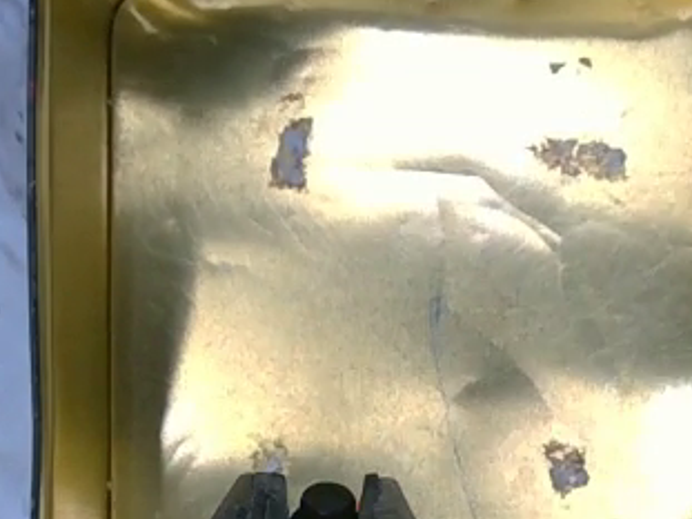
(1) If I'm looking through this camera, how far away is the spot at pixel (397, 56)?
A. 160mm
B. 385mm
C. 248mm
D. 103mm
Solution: C
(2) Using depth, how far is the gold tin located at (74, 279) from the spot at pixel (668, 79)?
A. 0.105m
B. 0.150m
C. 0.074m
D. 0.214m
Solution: B
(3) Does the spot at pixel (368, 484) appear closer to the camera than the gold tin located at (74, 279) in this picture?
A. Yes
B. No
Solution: A
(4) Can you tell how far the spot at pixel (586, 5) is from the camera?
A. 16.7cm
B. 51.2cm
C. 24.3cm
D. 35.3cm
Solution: C
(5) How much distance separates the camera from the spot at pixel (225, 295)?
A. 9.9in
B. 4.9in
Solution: A
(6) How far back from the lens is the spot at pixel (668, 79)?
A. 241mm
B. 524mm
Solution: A
